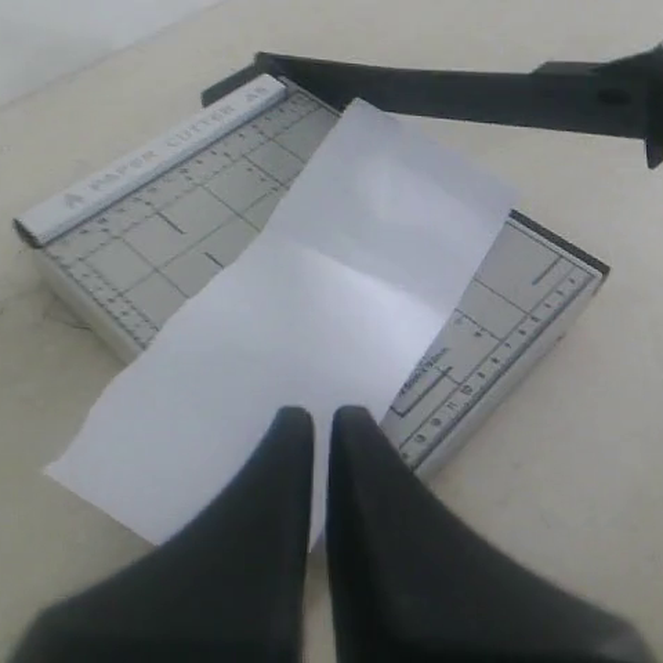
[request] What forward distance along the gripper's axis separates the fingertips from the paper at x=322, y=318? No need to be exact.
[reply] 17 centimeters.
